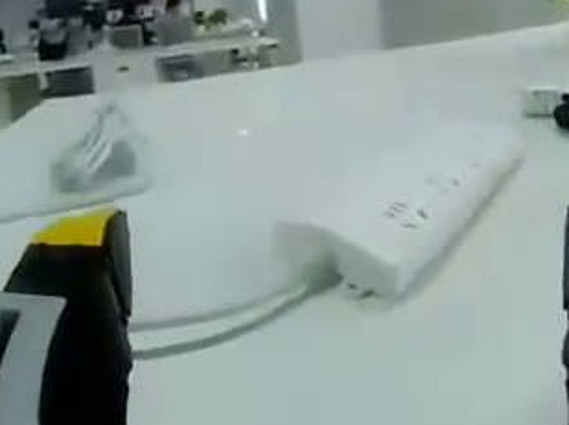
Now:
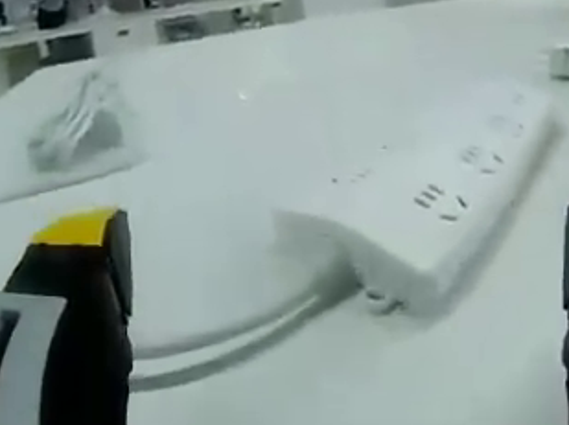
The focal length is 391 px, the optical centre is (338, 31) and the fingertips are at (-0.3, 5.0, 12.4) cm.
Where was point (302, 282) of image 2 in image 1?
[292, 275]
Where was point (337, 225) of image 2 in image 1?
[326, 231]
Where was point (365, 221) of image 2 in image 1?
[347, 229]
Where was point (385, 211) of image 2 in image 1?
[362, 221]
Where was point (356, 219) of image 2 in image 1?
[340, 227]
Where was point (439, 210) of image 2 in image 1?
[403, 220]
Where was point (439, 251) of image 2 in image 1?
[402, 252]
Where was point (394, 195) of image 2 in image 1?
[371, 209]
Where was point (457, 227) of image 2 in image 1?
[418, 233]
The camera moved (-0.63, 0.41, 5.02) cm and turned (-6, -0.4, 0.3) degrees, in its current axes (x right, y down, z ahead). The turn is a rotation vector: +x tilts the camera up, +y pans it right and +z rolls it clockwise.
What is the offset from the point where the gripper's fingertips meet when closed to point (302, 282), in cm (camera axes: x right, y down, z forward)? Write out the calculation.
Match in image 1: (292, 275)
Lens distortion: too large to triangulate
Depth by eye ≈ 14.9 cm
Right of the camera ≈ -1.6 cm
Down from the camera ≈ 11.3 cm
From the fingertips = (right, down, depth) − fingertips = (-1.6, 11.3, 14.9) − (-0.3, 5.0, 12.4) = (-1.3, 6.3, 2.5) cm
Between the fingers? no
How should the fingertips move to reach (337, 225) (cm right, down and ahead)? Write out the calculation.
Match in image 1: (326, 231)
Lens distortion: too large to triangulate
Depth by eye ≈ 15.6 cm
Right of the camera ≈ 0.0 cm
Down from the camera ≈ 8.5 cm
From the fingertips = (right, down, depth) − fingertips = (0.0, 8.5, 15.6) − (-0.3, 5.0, 12.4) = (0.3, 3.5, 3.2) cm
Between the fingers? no
